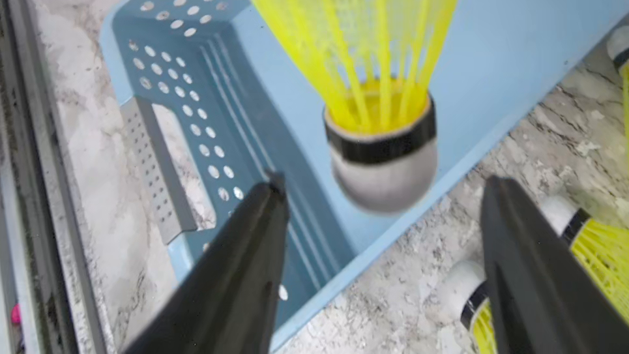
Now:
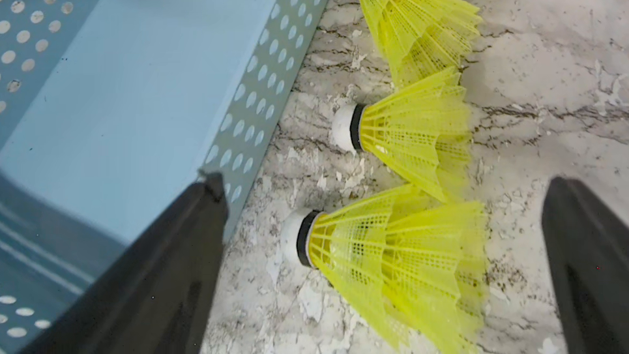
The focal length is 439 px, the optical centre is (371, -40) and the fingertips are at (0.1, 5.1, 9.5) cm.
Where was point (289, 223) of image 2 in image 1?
[459, 270]
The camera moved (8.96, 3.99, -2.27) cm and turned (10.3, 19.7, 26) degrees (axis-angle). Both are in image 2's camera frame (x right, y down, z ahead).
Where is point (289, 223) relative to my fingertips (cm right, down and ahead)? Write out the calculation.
Match in image 1: (459, 270)
Lens distortion: small
With the camera's turn undone = (459, 270) rotated by (-10.3, -19.7, -26) degrees = (469, 331)
Shift in x = 469 - 289 = 180 px
Pixels from centre = 469 - 371 = 98 px
Depth = (focal length * move right - pixels from centre * move ahead) / shift = (439 * 8.96 - 98 * (-2.27)) / 180 = (3933.44 - (-222.46)) / 180 = 4155.9 / 180 = 23.1 cm
Right of the camera ≈ -4.4 cm
Down from the camera ≈ 12.9 cm
From the fingertips = (right, down, depth) - fingertips = (-4.4, 12.9, 23.1) - (0.1, 5.1, 9.5) = (-4.5, 7.8, 13.6) cm
Is that point where the fingertips would close? no
